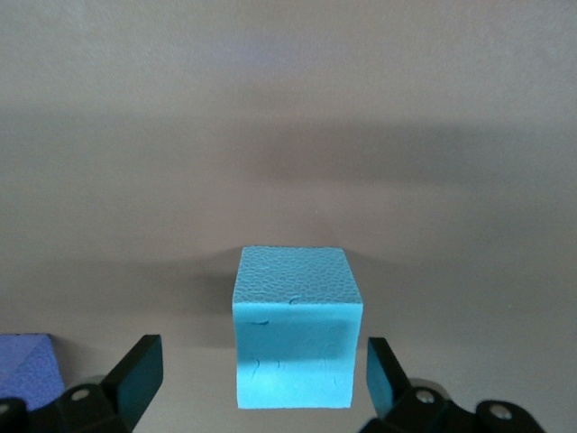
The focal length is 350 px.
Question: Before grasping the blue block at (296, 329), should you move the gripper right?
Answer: yes

